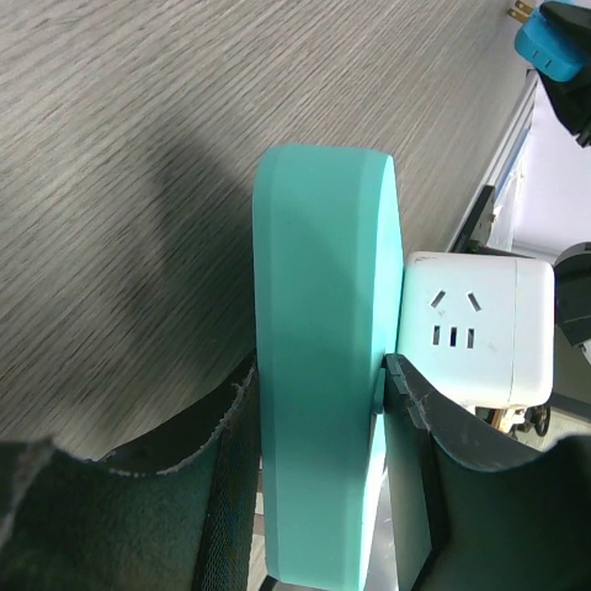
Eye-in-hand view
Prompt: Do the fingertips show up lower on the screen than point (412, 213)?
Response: Yes

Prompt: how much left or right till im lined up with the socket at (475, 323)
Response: Right by 5.6 cm

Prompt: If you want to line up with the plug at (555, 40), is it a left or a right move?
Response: Right

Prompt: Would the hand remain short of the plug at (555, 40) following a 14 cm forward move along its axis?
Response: Yes

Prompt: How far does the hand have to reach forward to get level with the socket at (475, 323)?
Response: 2.8 cm

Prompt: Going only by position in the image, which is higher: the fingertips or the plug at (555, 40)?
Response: The plug at (555, 40)

